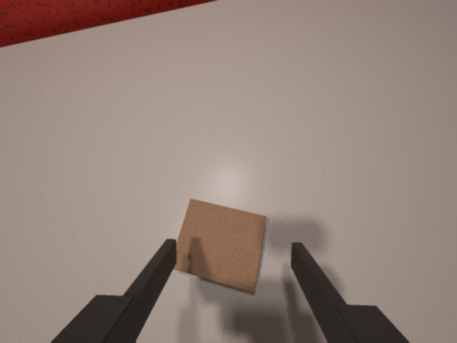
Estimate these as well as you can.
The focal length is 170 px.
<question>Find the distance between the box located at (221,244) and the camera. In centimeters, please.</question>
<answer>Maybe 18.5 centimeters.</answer>
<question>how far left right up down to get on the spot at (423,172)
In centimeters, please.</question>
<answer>25.2 centimeters right and 5.5 centimeters up in the tool frame.</answer>
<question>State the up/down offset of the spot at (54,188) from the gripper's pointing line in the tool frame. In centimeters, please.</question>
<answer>A correction of 2.9 centimeters up.</answer>
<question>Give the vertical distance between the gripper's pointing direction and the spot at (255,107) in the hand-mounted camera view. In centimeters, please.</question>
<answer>I'd say 15.3 centimeters up.</answer>
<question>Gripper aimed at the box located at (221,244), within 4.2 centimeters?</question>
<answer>Yes</answer>
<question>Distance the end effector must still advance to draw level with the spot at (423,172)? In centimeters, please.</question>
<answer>Around 10.4 centimeters forward.</answer>
